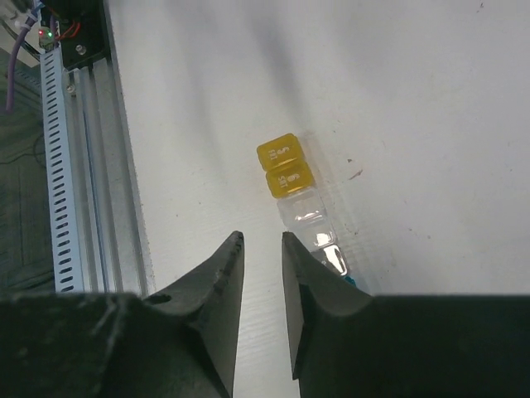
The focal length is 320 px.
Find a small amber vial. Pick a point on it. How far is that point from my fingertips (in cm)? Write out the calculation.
Where the fingertips would meet: pixel (263, 239), depth ≈ 14.9 cm
Small amber vial: pixel (280, 151), depth ≈ 31.4 cm
Ahead = object depth - fingertip depth = 31.4 - 14.9 = 16.5 cm
Right of the fingertips ≈ 1.5 cm
Down from the fingertips ≈ -6.6 cm
Distance = √(ahead² + right² + down²) = √(16.5² + 1.5² + (-6.6)²) = 17.8 cm
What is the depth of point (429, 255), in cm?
28.2
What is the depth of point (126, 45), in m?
0.432
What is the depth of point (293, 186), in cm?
30.2
